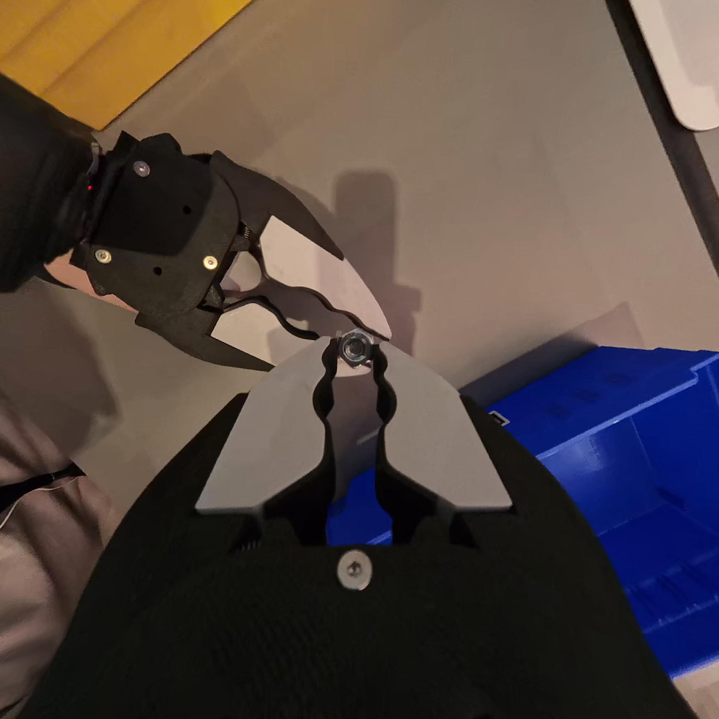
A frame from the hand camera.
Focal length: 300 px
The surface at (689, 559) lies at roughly 26 cm from the camera.
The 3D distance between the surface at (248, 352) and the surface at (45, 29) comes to 20 cm.
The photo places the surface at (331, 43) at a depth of 22 cm.
